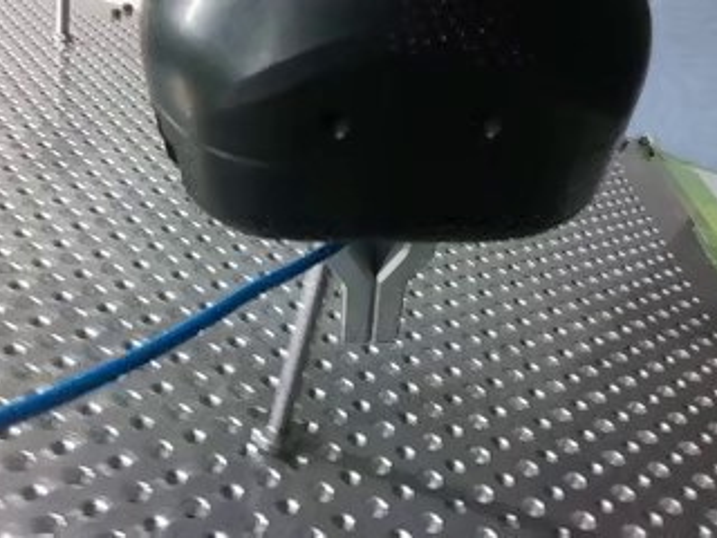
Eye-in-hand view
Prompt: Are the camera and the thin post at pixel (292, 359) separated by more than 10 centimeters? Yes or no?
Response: Yes

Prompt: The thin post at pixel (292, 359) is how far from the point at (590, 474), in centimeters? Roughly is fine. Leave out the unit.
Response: 14

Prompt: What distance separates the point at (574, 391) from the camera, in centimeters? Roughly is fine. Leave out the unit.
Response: 33

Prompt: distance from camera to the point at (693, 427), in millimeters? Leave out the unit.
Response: 329

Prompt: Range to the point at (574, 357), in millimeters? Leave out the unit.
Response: 355

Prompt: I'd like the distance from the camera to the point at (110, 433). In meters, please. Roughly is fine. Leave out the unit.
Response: 0.24

